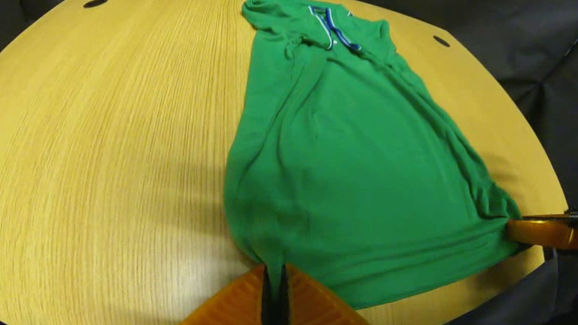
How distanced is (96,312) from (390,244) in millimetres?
221

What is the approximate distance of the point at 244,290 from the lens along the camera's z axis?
10.3 centimetres

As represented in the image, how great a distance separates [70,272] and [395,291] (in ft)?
0.78

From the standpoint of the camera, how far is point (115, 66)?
21.2cm

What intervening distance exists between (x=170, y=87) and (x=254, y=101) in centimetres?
8.9

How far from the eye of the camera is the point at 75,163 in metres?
0.14

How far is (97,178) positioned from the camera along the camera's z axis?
14.6 centimetres

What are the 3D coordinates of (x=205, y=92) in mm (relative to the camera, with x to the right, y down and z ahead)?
(-77, -76, 213)

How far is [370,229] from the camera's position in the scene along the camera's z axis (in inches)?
6.54

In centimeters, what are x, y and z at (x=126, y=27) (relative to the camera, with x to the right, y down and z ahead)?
(-24.7, -25.3, 26.8)

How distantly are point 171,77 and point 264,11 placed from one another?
0.690ft

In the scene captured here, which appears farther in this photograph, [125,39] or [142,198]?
[125,39]

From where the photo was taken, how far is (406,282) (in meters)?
0.15

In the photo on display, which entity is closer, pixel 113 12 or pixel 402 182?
pixel 402 182

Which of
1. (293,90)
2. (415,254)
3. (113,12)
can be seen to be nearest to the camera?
(415,254)

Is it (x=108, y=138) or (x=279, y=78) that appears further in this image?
(x=279, y=78)

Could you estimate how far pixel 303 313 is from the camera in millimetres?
86

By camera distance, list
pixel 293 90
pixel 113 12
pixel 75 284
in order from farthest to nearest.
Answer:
pixel 113 12 → pixel 293 90 → pixel 75 284

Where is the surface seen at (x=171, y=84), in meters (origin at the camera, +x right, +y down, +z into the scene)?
(-0.115, -0.091, 0.213)

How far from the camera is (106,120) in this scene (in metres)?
0.17

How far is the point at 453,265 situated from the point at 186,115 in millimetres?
284

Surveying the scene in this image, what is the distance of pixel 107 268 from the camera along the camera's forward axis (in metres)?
0.12

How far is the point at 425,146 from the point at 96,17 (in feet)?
1.95
